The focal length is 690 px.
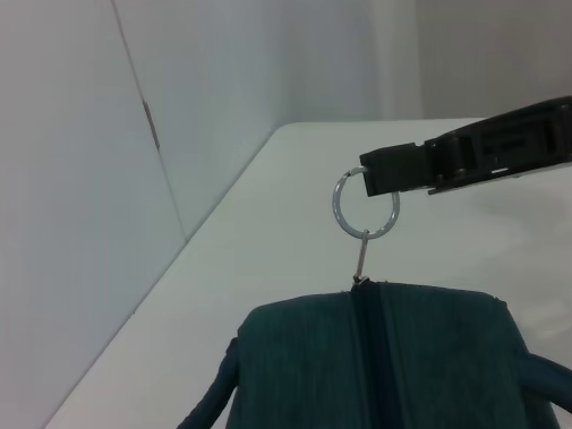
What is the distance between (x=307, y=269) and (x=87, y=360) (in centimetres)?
18.5

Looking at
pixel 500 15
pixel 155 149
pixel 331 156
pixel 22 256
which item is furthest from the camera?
pixel 500 15

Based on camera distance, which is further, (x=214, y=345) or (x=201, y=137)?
(x=201, y=137)

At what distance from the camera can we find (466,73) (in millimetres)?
1408

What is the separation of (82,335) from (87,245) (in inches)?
2.60

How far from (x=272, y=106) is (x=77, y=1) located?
337mm

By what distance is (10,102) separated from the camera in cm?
42.2

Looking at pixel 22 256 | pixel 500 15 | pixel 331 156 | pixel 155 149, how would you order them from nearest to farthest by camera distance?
pixel 22 256 → pixel 155 149 → pixel 331 156 → pixel 500 15

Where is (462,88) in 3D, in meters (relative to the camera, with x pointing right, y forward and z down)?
(0.359, 1.428, -0.256)

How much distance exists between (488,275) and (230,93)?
31.4 centimetres

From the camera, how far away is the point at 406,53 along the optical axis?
1.319 m

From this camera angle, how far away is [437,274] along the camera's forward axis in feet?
1.744

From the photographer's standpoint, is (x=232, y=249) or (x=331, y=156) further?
(x=331, y=156)

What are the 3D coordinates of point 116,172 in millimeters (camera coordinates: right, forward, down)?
(-129, 522, -32)

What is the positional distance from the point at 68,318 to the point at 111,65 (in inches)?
7.40

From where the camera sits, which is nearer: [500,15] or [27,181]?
[27,181]

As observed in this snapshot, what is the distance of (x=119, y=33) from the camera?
0.517 metres

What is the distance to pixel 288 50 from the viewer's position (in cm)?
81.5

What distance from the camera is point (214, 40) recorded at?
65.2 centimetres

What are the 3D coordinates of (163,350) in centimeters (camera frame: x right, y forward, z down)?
(-9.1, 51.0, 10.1)

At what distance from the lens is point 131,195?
1.782 ft

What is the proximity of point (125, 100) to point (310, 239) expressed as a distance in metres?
0.196

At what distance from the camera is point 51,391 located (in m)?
0.472
